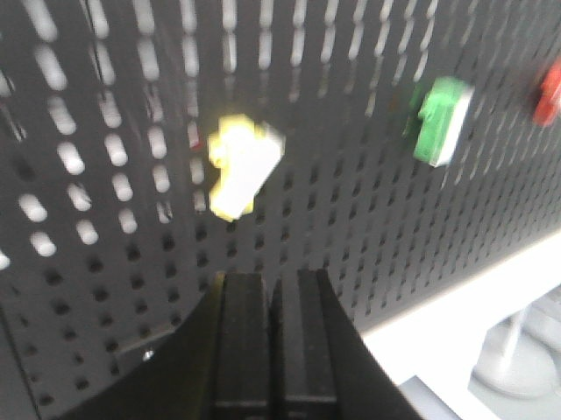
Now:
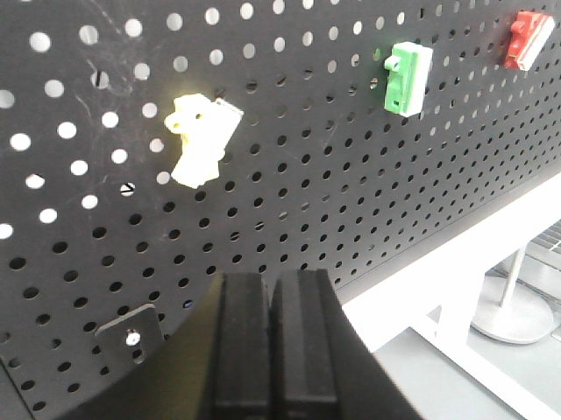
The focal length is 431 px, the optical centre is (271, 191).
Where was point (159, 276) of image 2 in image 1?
[183, 302]
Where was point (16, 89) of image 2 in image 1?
[78, 117]
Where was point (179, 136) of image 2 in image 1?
[219, 170]
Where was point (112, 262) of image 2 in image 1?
[142, 286]
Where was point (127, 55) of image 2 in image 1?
[182, 92]
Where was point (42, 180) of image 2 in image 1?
[90, 204]
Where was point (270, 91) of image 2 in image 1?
[309, 132]
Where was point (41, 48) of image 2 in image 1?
[106, 81]
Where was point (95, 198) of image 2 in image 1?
[135, 223]
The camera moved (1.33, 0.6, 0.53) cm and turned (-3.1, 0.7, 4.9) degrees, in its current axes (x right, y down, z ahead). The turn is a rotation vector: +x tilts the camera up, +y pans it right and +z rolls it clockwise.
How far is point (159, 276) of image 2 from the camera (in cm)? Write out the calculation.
Match in image 1: (183, 302)
Lens distortion: small
With the camera's turn undone = (183, 302) rotated by (3.1, -0.7, -4.9) degrees = (187, 285)
Parallax in x = 187 - 159 = 28 px
Pixels from centre = 187 - 271 = -84 px
Depth = (focal length × move right - pixels from centre × move ahead) / parallax = (431 × 1.33 - (-84) × 0.53) / 28 = (573.23 - (-44.52)) / 28 = 617.75 / 28 = 22.1 cm
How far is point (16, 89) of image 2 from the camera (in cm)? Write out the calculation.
Match in image 1: (78, 117)
Lens distortion: small
With the camera's turn undone = (78, 117) rotated by (3.1, -0.7, -4.9) degrees = (63, 110)
Parallax in x = 63 - 16 = 47 px
Pixels from centre = 63 - 271 = -208 px
Depth = (focal length × move right - pixels from centre × move ahead) / parallax = (431 × 1.33 - (-208) × 0.53) / 47 = (573.23 - (-110.24)) / 47 = 683.47 / 47 = 14.5 cm
